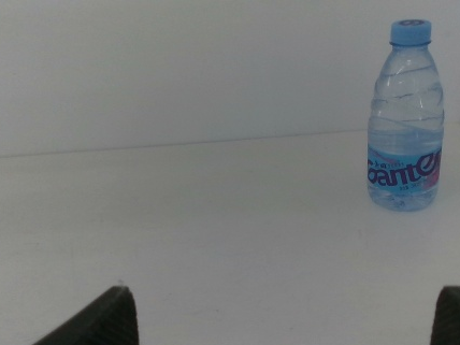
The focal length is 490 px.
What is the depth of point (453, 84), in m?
0.588
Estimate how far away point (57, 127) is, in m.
0.644
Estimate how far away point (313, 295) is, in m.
0.371
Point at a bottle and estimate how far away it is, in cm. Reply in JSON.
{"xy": [405, 118], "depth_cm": 40.8}
